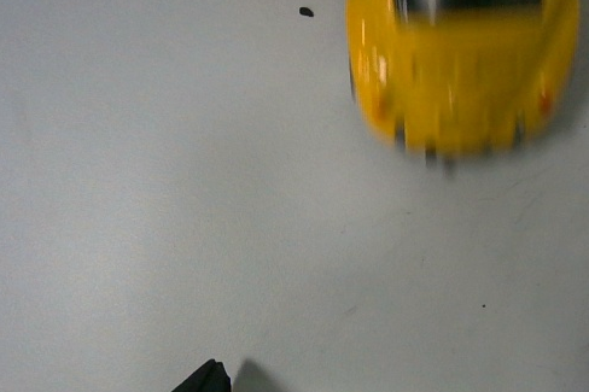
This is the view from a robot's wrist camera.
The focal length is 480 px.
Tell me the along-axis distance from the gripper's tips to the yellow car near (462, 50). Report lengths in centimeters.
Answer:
Projected onto the approach axis, the distance from the fingertips to the yellow car near (462, 50) comes to 1.8 centimeters.
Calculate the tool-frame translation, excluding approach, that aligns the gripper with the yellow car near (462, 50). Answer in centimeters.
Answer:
The sideways and vertical offset from the gripper's axis to the yellow car near (462, 50) is 1.0 centimeters right and 6.0 centimeters up.
